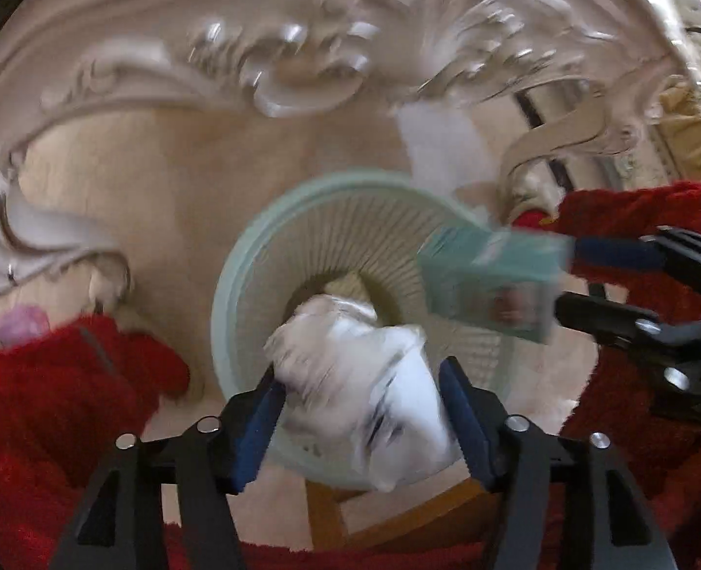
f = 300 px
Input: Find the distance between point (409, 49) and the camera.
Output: Measured from the camera, point (409, 49) is 12.8 cm away.
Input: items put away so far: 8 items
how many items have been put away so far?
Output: 8 items
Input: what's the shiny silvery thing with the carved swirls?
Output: it looks like the ornate carved edge of a piece of furniture.
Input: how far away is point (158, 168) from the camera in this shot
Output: The camera sees point (158, 168) at a depth of 41.6 cm.
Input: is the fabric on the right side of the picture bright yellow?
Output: no, the fabric on the right is red.
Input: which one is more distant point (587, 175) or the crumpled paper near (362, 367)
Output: Given point (587, 175) and the crumpled paper near (362, 367), the farther one from the lens is point (587, 175).
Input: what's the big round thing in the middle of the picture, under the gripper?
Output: a pale green plastic basket or bin
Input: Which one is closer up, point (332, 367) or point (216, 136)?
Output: Of point (332, 367) and point (216, 136), the camera is closer to point (332, 367).
